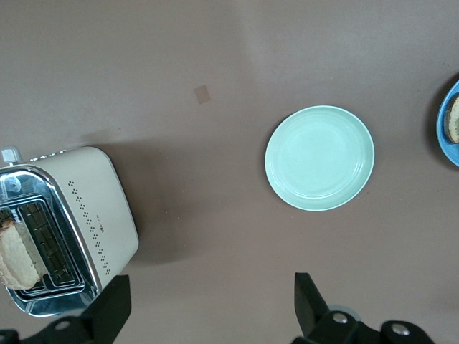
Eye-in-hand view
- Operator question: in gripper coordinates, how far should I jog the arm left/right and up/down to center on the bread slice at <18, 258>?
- left 29.7 centimetres, down 7.8 centimetres
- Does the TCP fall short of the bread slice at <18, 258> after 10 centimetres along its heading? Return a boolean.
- true
